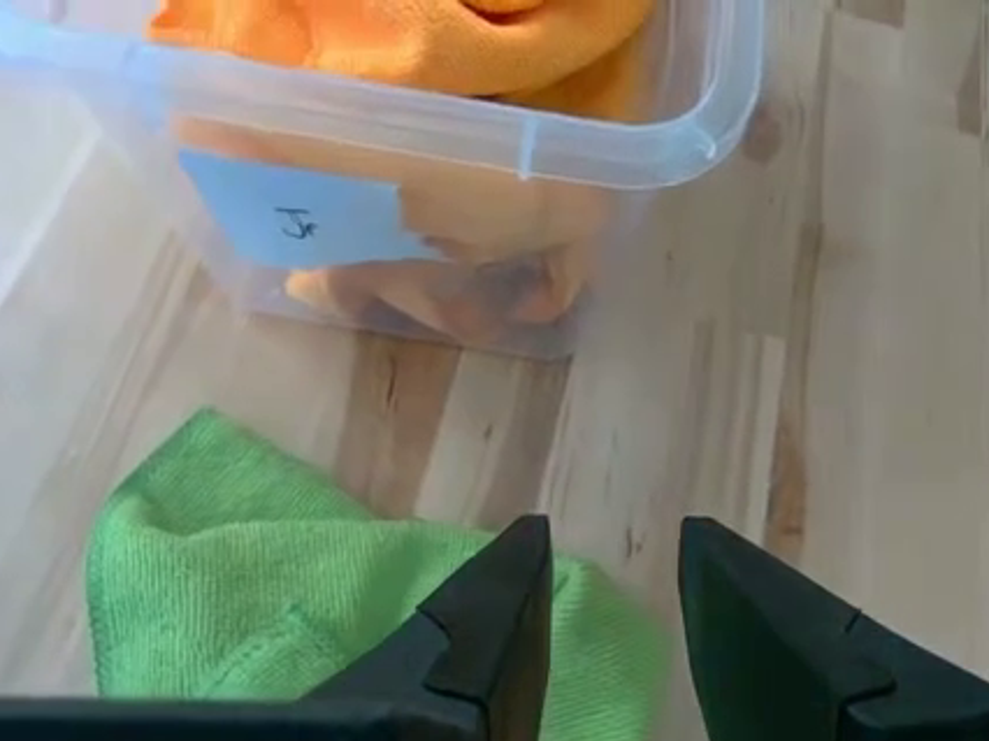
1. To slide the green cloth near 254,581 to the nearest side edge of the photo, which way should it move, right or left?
left
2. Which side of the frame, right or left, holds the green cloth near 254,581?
left
